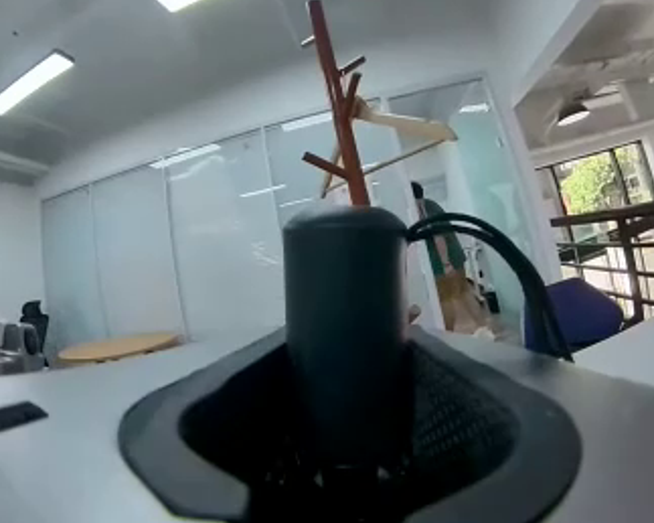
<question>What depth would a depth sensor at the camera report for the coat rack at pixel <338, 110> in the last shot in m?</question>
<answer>0.52</answer>
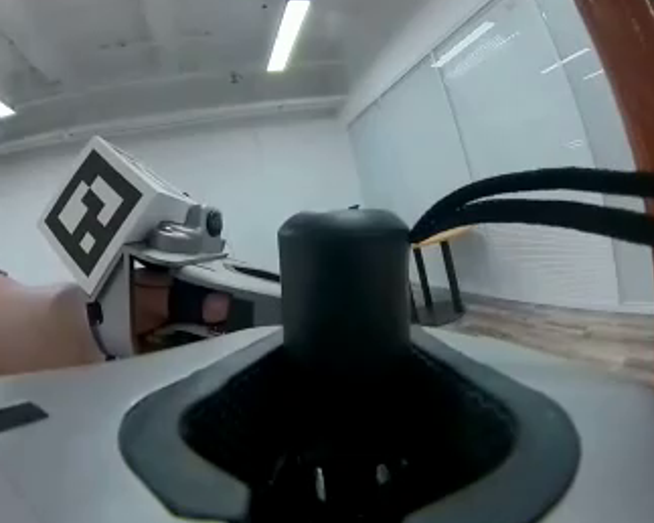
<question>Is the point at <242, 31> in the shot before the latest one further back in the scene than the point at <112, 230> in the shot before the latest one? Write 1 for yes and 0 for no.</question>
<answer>0</answer>
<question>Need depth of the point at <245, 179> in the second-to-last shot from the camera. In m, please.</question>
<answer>2.62</answer>
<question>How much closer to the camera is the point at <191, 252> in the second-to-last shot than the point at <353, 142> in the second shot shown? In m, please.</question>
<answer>1.62</answer>
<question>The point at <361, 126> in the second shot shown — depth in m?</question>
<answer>4.01</answer>
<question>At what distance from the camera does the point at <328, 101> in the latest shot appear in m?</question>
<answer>4.19</answer>
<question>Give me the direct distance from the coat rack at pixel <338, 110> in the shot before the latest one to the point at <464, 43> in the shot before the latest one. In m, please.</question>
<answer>2.60</answer>
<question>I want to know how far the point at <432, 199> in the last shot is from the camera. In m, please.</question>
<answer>3.10</answer>
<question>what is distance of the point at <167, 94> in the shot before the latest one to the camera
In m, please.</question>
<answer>2.76</answer>
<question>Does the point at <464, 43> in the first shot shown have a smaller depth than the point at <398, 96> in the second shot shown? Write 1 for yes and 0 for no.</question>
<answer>1</answer>
